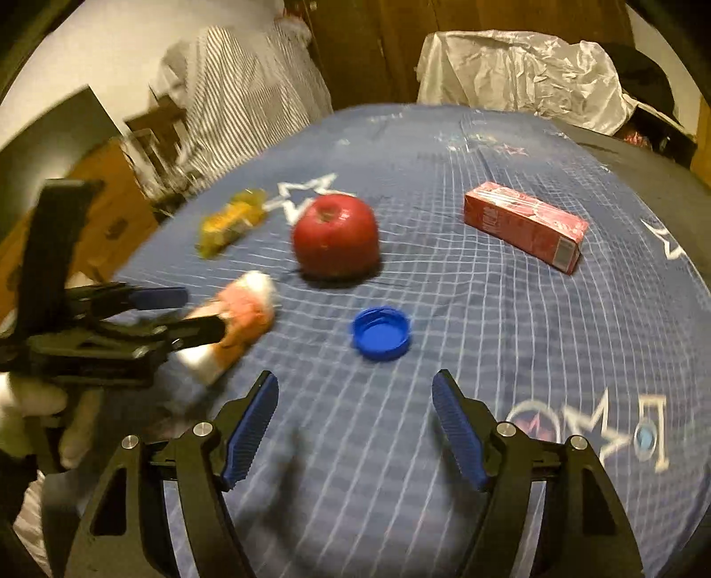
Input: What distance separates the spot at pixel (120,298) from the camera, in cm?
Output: roughly 15.0cm
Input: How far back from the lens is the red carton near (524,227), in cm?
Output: roughly 20.6cm
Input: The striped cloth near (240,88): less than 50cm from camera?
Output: nope
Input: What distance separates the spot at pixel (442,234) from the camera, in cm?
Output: roughly 24.7cm
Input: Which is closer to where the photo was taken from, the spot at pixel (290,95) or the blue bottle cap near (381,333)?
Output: the blue bottle cap near (381,333)
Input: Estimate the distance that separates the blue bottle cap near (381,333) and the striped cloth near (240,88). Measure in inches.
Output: roughly 56.0in
